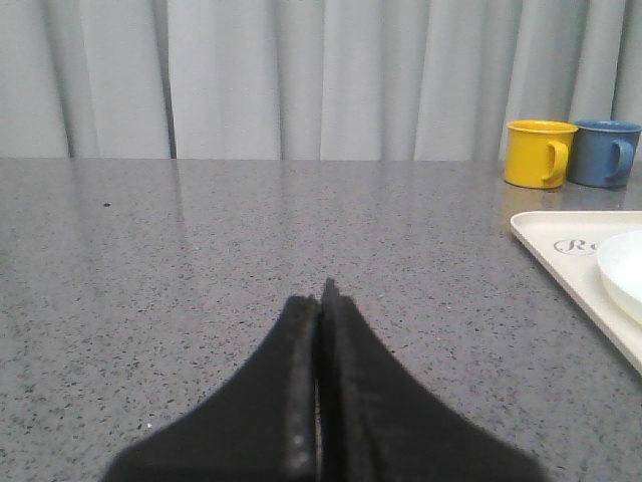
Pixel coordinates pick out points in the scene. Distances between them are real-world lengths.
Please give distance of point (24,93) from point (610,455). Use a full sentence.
The 3D distance between point (24,93) and point (610,455) comes to 0.746 metres.
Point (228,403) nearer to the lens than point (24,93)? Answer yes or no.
yes
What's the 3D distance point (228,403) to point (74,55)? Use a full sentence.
The vector from point (228,403) to point (74,55) has a length of 0.723 metres.
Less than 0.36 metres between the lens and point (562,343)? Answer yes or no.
yes
